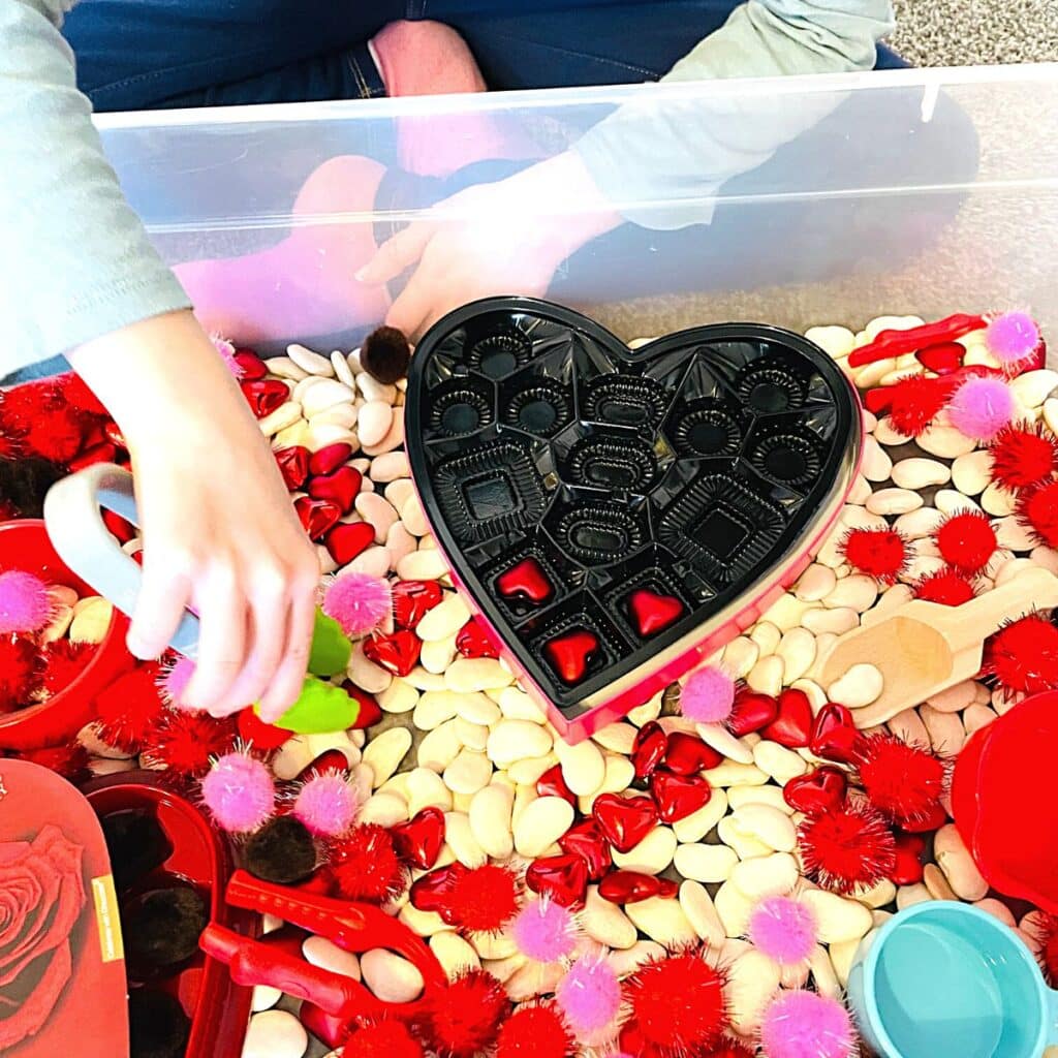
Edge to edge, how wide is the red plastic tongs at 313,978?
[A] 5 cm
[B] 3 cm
[A]
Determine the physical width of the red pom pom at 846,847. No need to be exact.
4 cm
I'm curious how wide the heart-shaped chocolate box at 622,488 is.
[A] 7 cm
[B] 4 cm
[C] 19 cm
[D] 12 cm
[C]
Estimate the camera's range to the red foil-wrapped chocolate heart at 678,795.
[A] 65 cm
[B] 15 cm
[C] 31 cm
[A]
